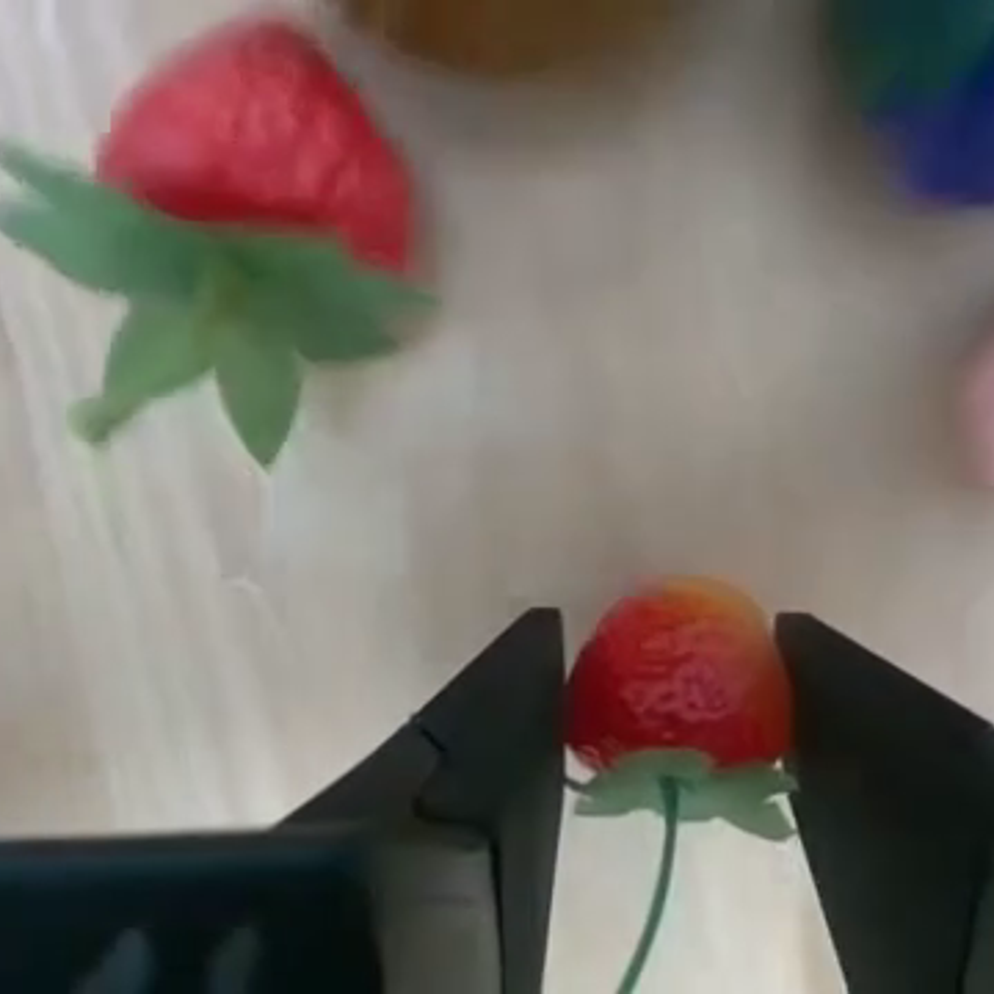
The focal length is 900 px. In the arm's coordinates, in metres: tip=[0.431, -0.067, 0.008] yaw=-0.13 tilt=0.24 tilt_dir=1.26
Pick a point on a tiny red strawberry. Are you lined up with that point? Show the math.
Tiny red strawberry: at (675, 672)
Going straight down, the gripper lands at: (686, 660)
Gap right in the image ≈ -0.003 m
Gap up in the image ≈ 0.004 m
Image right, in the arm's axes = (cos(yaw), sin(yaw)) = (cos(-0.13), sin(-0.13)) = (0.992, -0.130)
Image up, in the arm's axes = (-sin(yaw), cos(yaw)) = (0.130, 0.992)
Move = gap right × image right + gap up × image up = -0.003 × (0.992, -0.130) + 0.004 × (0.130, 0.992) = (-0.002, 0.004) m
Goal = tip + move = (0.431, -0.067) + (-0.002, 0.004) = (0.429, -0.063) m
Length of the move = √((-0.002)² + 0.004²) = 0.004 m
Lined up (within 0.02 m)? 0.004 < 0.02, so yes
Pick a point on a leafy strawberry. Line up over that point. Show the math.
Leafy strawberry: at (252, 153)
Going straight down, the gripper lands at: (686, 660)
Gap right in the image ≈ -0.042 m
Gap up in the image ≈ 0.054 m
Image right, in the arm's axes = (cos(yaw), sin(yaw)) = (cos(-0.13), sin(-0.13)) = (0.992, -0.130)
Image up, in the arm's axes = (-sin(yaw), cos(yaw)) = (0.130, 0.992)
Move = gap right × image right + gap up × image up = -0.042 × (0.992, -0.130) + 0.054 × (0.130, 0.992) = (-0.035, 0.059) m
Goal = tip + move = (0.431, -0.067) + (-0.035, 0.059) = (0.396, -0.008) m
Length of the move = √((-0.035)² + 0.059²) = 0.069 m
Already lined up (within 0.02 m)? 0.069 ≥ 0.02, so no
